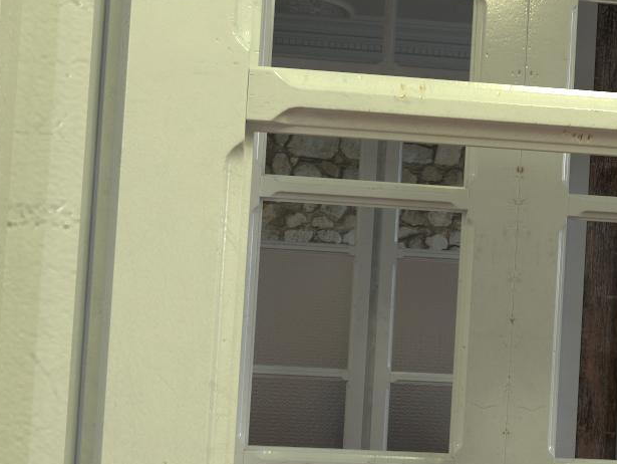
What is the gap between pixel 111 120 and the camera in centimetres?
59

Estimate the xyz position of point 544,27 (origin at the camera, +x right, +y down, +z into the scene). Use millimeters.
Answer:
(389, -337, 1445)

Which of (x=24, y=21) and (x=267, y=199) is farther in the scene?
(x=267, y=199)

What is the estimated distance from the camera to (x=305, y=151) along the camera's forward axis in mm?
2959

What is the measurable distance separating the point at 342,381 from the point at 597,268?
946 mm

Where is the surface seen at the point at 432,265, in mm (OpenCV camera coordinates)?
(418, 113, 2963)

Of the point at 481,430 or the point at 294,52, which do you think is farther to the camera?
the point at 294,52

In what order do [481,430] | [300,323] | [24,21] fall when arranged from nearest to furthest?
[24,21] → [481,430] → [300,323]

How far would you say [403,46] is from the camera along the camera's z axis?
2977 millimetres

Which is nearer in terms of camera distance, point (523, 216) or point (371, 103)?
point (371, 103)

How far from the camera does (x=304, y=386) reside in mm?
2944

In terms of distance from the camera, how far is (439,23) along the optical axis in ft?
9.78

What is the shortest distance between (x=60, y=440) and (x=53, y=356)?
0.17 ft

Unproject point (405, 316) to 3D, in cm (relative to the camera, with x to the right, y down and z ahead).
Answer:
(33, 28, 296)

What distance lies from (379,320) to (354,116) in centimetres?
240

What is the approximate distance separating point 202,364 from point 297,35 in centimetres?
251

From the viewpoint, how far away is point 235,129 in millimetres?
571

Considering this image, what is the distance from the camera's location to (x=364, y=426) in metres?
2.96

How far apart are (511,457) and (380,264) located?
1539 mm

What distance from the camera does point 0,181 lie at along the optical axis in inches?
21.6

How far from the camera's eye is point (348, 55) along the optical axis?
297 centimetres

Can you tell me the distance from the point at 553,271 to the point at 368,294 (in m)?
1.52

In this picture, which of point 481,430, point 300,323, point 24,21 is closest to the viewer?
point 24,21
